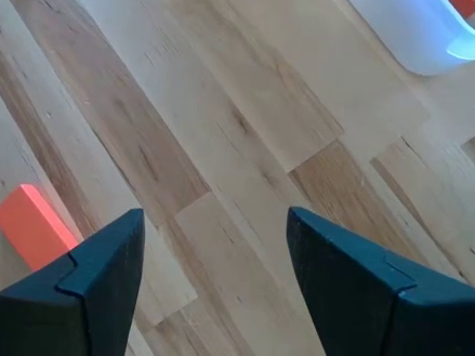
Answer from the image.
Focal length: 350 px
Q1. Which ways, and how much each, should the gripper shift so its fingertips land on the red-orange block seen at 39,235? Reply in plain English.
A1. Should be 10.4 centimetres left, 6.6 centimetres down and 9.4 centimetres forward.

